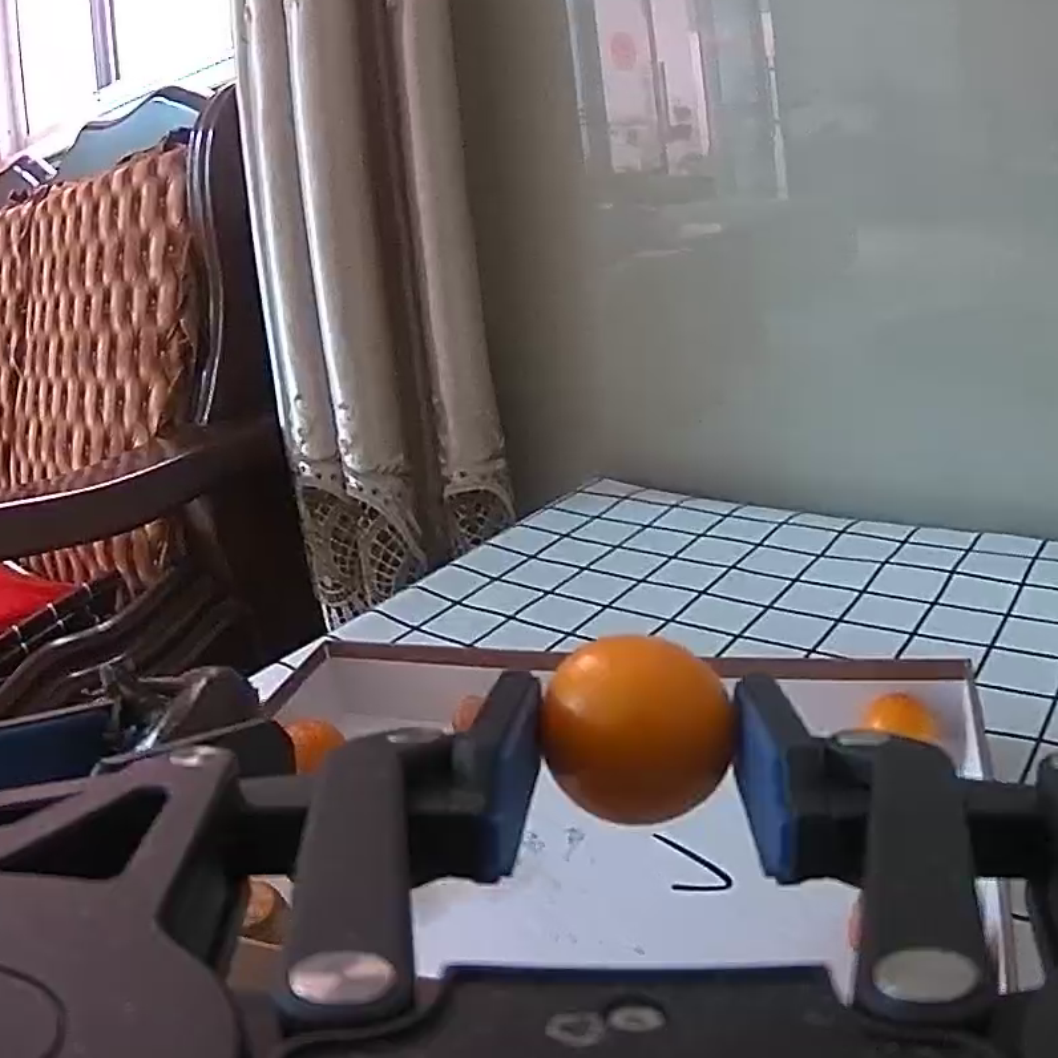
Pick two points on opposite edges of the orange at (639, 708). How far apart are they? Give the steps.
Actual span: about 2.7 cm
Edge pixels: (639, 635), (639, 827)
Span in the image = 827 - 635 = 192 px
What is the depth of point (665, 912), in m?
0.355
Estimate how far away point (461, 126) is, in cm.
82.2
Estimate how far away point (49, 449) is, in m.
1.054
